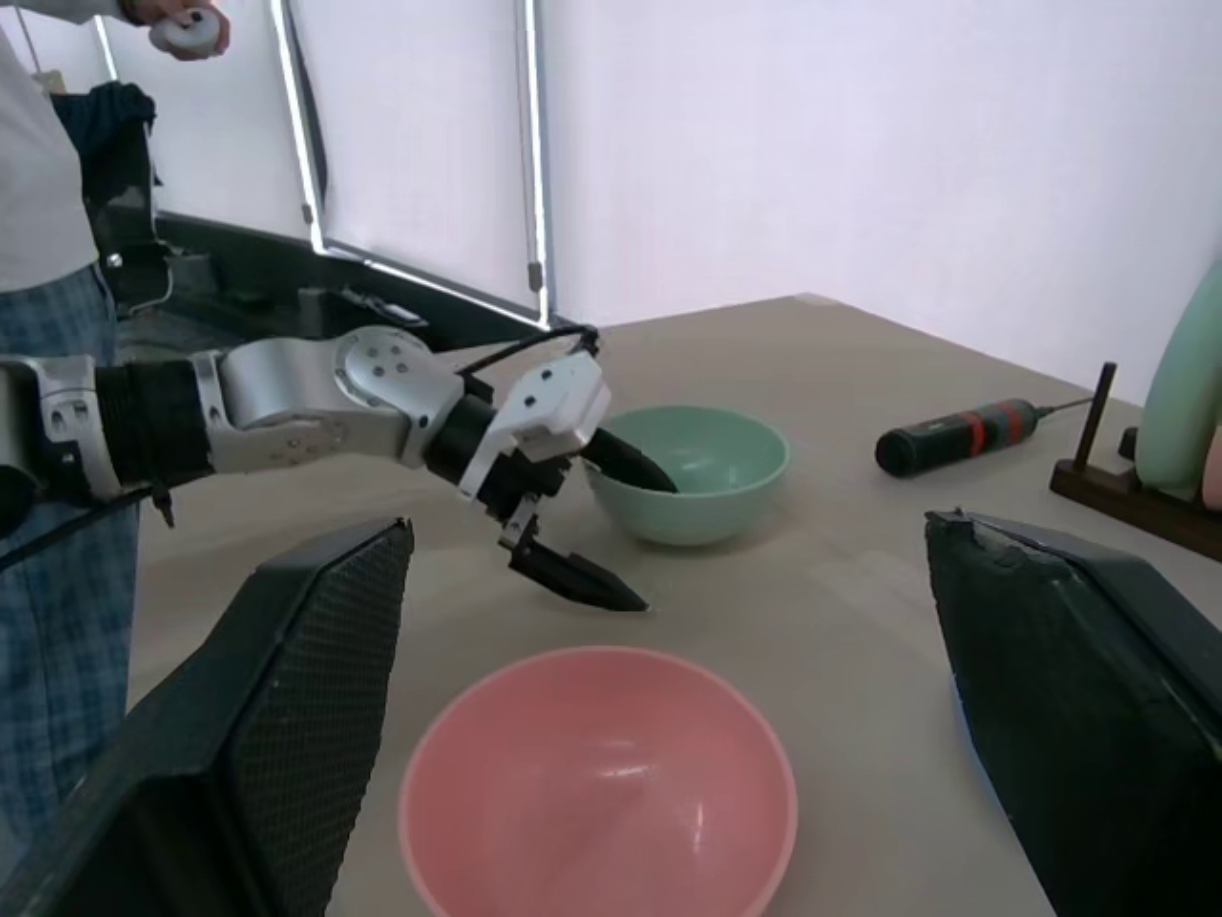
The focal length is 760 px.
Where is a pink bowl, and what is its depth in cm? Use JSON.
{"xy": [600, 782], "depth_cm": 30.8}
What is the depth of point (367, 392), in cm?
36.5
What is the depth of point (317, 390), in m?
0.355
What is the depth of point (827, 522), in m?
0.482
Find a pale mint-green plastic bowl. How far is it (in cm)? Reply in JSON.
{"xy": [728, 459], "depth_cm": 52.7}
